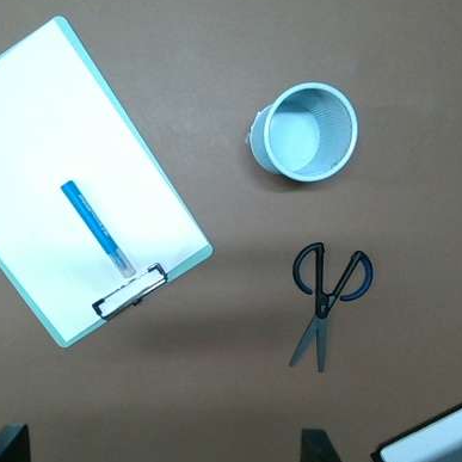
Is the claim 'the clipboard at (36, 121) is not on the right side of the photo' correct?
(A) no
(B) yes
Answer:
(B)
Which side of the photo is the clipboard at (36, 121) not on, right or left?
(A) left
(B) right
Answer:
(B)
